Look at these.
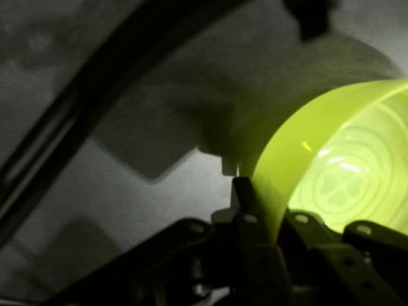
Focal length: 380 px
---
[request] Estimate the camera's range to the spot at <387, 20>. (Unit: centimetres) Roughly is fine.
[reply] roughly 18 cm
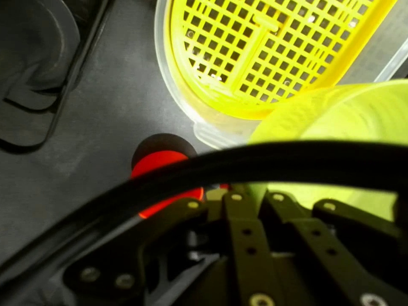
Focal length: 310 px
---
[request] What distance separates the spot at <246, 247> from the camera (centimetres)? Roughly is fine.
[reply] roughly 9 cm
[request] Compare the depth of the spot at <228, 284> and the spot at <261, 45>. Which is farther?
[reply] the spot at <261, 45>
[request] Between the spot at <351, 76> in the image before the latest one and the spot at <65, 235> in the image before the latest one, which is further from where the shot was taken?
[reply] the spot at <65, 235> in the image before the latest one
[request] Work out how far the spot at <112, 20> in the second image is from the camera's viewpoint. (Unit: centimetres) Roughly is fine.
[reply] roughly 27 cm
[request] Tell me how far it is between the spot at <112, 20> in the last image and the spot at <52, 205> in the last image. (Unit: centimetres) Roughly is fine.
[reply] roughly 23 cm
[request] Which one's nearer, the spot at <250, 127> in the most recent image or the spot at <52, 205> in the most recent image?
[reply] the spot at <250, 127> in the most recent image
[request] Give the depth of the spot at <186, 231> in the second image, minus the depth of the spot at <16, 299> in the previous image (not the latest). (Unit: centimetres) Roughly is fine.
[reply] -13 cm
